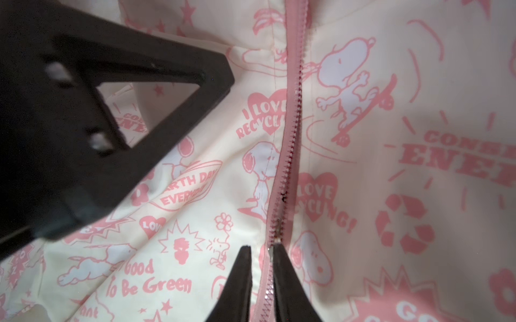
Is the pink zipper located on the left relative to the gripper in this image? No.
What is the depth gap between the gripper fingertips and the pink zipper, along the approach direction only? Looks like 26 millimetres.
